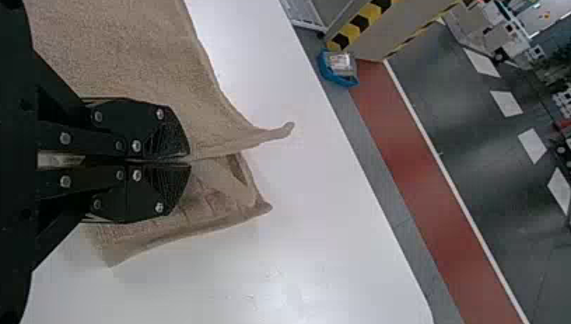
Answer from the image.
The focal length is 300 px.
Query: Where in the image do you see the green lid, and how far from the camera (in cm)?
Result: I can't find the green lid in this picture.
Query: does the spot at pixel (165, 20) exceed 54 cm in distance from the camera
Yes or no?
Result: No.
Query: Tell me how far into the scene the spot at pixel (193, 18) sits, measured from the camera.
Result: 39 cm.
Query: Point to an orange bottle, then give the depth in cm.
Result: I can't tell, because I don't see any orange bottle.
